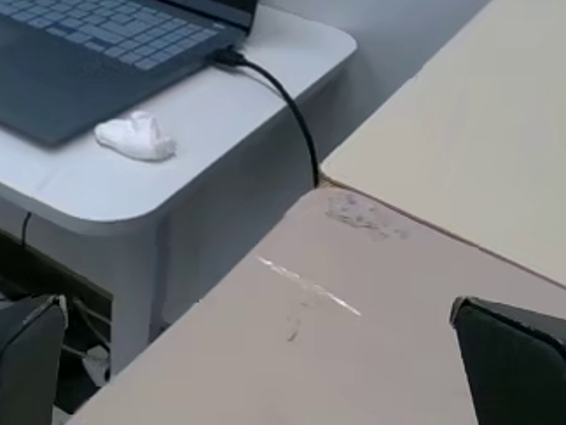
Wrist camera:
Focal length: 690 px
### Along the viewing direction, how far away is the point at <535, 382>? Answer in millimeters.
84 millimeters or so.

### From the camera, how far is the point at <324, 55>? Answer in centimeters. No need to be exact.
I'd estimate 60 centimeters.

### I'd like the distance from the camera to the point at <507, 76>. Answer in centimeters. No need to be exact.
41 centimeters or so.

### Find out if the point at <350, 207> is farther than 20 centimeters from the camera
Yes.

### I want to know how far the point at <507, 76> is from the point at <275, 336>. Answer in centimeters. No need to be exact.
My estimate is 26 centimeters.

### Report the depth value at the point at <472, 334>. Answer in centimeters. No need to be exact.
10 centimeters, roughly.

